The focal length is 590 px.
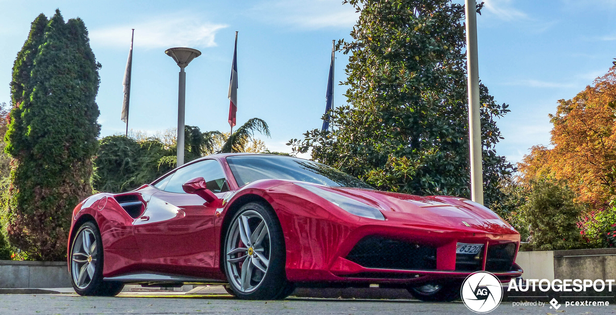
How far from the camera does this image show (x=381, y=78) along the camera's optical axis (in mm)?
9438

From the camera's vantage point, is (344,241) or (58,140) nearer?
(344,241)

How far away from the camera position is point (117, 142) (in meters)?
26.2

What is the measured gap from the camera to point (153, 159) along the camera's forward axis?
2256cm

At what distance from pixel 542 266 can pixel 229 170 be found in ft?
24.6

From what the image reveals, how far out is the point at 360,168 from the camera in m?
9.41

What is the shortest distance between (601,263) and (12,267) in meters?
10.3

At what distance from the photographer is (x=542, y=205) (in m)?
10.9

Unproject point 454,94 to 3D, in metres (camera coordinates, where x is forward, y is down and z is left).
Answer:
(9.73, -1.04, -2.42)

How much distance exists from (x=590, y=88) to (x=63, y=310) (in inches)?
1397

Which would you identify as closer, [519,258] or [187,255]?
[187,255]

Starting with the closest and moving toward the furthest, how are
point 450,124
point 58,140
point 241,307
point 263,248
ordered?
point 241,307
point 263,248
point 450,124
point 58,140

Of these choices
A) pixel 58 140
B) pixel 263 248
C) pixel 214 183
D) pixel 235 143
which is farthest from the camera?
pixel 235 143

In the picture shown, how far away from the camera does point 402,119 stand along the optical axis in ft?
30.5

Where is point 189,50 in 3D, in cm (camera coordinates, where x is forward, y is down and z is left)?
(1103, -200, 223)

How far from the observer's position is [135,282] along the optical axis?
17.0ft

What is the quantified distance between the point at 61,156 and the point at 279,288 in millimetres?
9522

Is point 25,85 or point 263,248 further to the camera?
point 25,85

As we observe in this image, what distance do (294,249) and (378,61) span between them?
655cm

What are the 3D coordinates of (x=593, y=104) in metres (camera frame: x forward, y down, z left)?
(31.69, -2.83, -15.34)

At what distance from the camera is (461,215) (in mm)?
4117

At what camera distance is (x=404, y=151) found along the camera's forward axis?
29.6 ft

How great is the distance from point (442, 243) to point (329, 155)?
20.6ft
